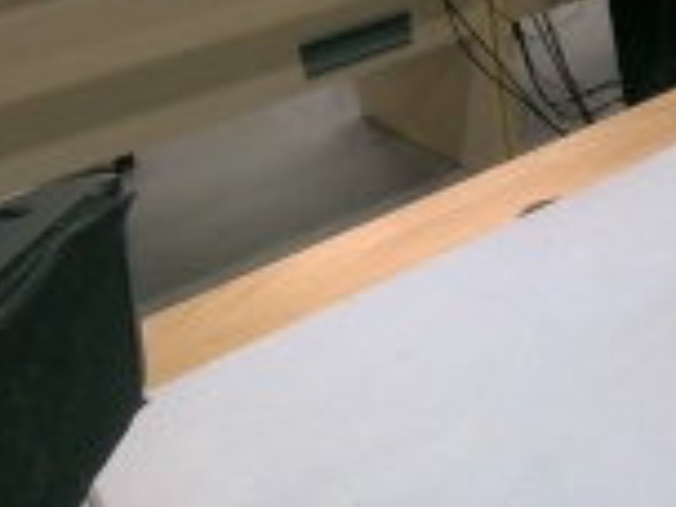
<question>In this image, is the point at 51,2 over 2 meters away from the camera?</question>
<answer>Nope.</answer>
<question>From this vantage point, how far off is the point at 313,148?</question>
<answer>The image puts the point at 313,148 at a depth of 2.27 meters.</answer>
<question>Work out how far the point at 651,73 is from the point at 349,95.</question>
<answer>The distance from the point at 651,73 to the point at 349,95 is 1.04 meters.</answer>
